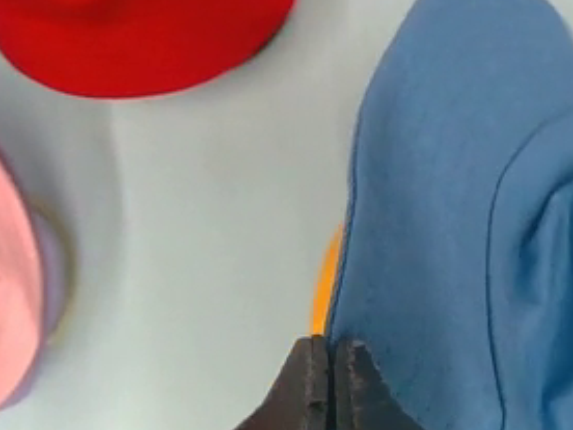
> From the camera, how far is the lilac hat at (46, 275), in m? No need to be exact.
0.50 m.
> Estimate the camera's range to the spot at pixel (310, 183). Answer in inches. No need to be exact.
23 in.
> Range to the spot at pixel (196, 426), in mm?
578 mm.
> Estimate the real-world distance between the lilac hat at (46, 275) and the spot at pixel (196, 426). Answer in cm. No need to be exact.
16 cm.
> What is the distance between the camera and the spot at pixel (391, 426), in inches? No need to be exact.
4 in.
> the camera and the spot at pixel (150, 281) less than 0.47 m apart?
Nope.
